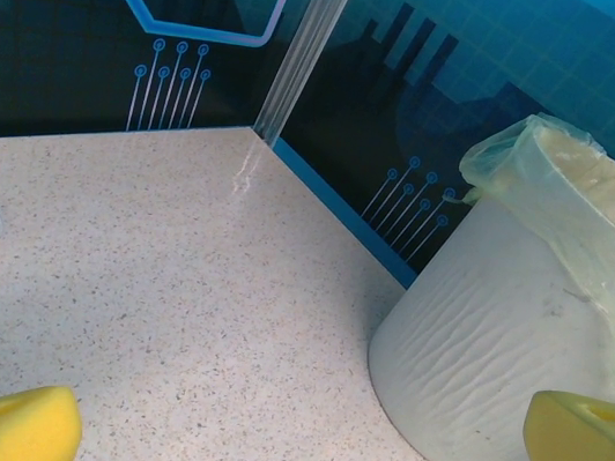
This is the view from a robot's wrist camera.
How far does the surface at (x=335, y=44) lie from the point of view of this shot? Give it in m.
Roughly 0.754 meters.

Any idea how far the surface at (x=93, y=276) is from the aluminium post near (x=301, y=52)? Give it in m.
Just about 0.521 meters.

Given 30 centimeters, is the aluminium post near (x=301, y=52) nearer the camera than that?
no

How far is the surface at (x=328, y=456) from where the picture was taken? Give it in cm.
41.8 centimeters or so.

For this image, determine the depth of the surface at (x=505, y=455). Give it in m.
The depth is 0.430 meters.

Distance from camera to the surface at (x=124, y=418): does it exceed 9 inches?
yes

